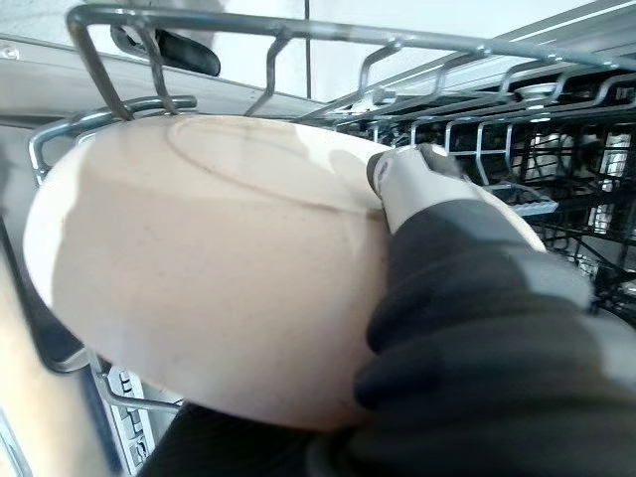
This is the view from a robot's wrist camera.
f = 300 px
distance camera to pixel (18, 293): 17.7 cm
